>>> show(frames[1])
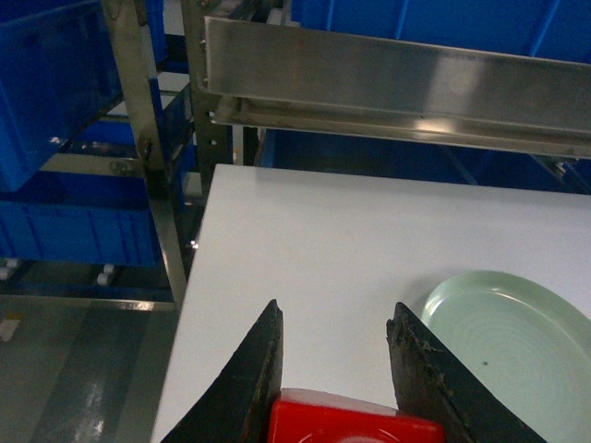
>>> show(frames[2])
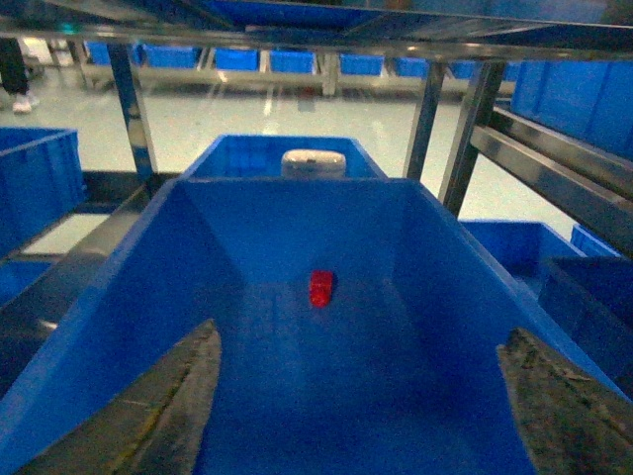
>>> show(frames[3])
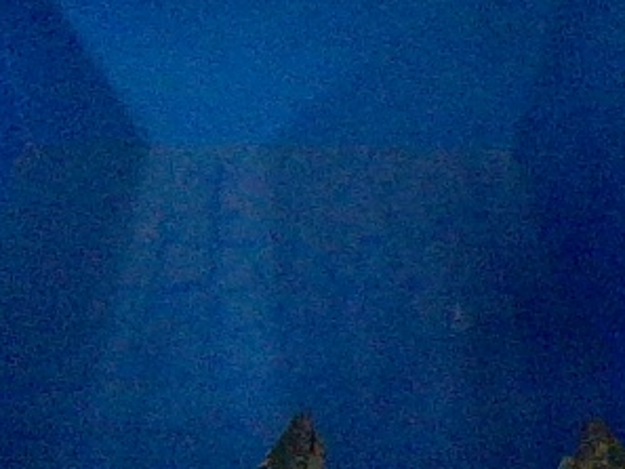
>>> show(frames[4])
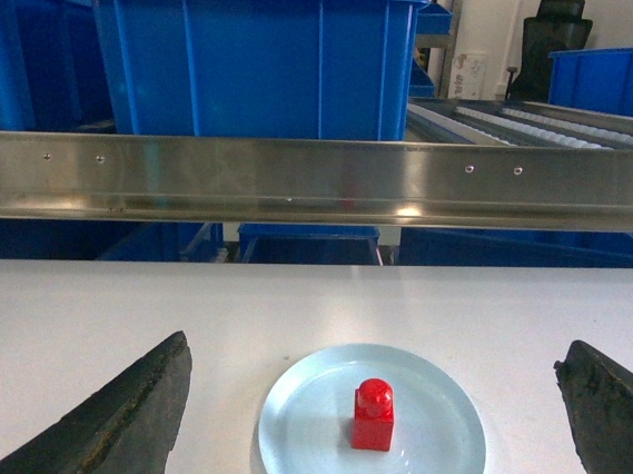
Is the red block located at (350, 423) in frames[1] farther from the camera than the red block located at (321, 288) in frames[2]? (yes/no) no
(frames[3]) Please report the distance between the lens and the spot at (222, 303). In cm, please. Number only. 44.5
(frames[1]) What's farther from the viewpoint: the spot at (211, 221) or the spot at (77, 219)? spot at (77, 219)
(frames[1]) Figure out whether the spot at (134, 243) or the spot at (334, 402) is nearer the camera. spot at (334, 402)
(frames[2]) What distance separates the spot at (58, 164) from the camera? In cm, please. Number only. 86.6
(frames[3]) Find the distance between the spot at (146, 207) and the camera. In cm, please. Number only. 49.9
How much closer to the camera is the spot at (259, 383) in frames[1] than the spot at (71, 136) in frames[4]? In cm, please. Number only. 41.9
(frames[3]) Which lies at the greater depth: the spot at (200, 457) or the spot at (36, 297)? spot at (36, 297)
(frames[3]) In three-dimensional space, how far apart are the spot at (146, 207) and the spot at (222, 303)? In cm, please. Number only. 9.0
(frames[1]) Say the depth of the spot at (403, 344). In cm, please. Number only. 8.5
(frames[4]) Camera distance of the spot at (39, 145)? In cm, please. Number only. 49.1
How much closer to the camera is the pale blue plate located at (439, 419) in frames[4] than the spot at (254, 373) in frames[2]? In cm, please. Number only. 9.1
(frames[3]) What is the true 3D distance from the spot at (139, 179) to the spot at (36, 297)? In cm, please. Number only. 10.7
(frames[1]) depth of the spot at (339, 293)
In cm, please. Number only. 36.5
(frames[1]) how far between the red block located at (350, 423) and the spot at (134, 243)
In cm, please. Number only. 93.7
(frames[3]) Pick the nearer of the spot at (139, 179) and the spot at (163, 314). spot at (163, 314)
